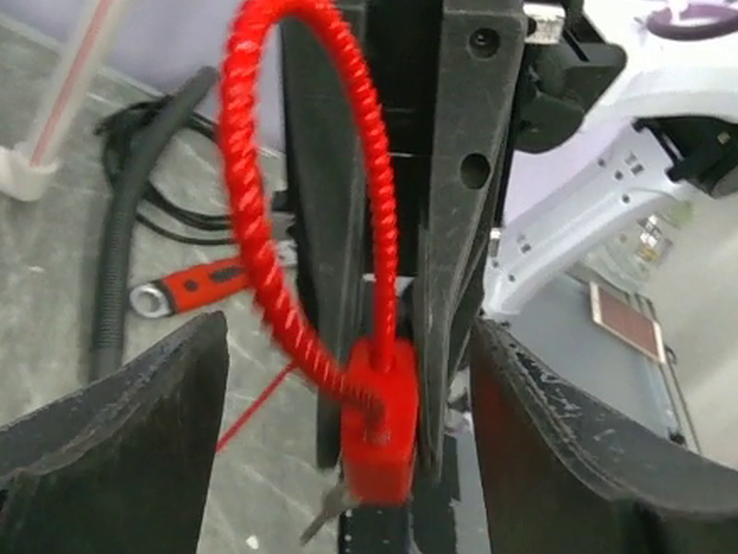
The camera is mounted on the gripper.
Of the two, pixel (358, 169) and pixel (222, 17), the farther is pixel (222, 17).
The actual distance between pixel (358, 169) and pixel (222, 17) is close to 25 inches.
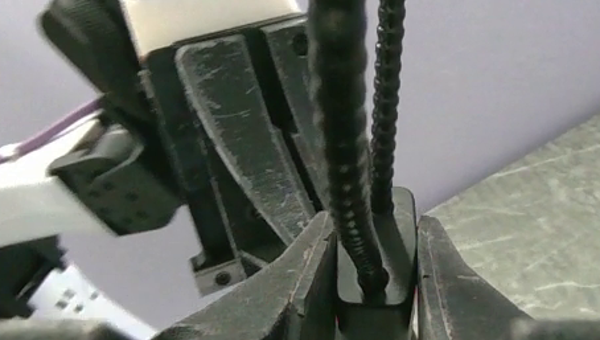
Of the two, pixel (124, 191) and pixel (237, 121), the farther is pixel (124, 191).
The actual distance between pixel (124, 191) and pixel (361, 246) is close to 9 inches.
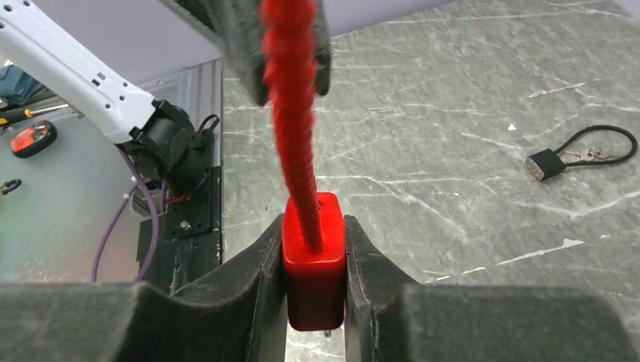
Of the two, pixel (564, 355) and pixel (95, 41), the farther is pixel (95, 41).
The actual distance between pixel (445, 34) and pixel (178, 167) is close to 20 inches.
